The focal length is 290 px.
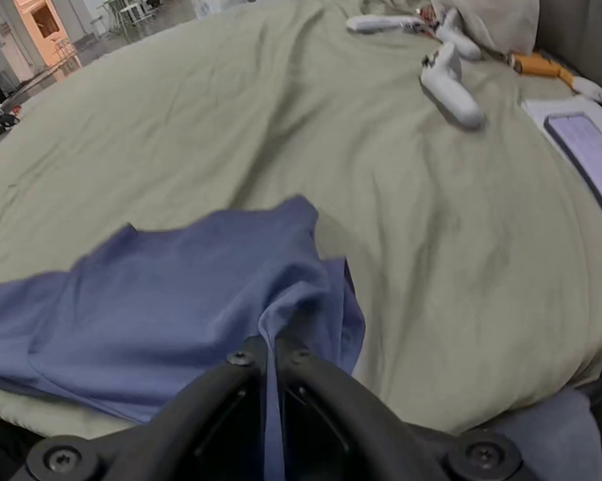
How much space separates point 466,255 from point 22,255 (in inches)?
18.38

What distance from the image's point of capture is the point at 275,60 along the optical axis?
0.40 m

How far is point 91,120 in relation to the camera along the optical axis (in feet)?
1.40

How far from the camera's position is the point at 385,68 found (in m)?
0.34

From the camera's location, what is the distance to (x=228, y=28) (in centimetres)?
58.5

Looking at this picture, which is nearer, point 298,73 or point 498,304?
point 498,304

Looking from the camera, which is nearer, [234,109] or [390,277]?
[390,277]

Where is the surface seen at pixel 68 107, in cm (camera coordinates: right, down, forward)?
(-58.3, -32.4, 53.0)

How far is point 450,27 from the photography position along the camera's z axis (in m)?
0.35

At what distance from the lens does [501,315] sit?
0.16 metres

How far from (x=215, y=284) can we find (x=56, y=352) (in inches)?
6.20

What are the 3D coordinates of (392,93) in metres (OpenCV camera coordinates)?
(0.111, -0.168, 0.306)

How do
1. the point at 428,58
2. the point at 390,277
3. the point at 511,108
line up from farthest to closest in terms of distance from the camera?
the point at 428,58
the point at 511,108
the point at 390,277

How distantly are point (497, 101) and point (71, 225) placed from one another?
1.706 ft

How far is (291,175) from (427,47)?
1.118ft

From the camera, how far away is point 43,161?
38.3 cm

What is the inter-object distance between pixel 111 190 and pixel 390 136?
0.31 metres

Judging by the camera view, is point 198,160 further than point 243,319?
Yes

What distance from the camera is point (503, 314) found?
0.16 m

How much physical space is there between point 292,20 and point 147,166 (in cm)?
47.7

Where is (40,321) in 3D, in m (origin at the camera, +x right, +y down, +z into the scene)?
(-0.237, 0.084, 0.195)

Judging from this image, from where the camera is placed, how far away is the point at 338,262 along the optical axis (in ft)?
0.62

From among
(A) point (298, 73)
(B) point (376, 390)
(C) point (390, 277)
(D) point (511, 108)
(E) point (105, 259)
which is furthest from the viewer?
(A) point (298, 73)
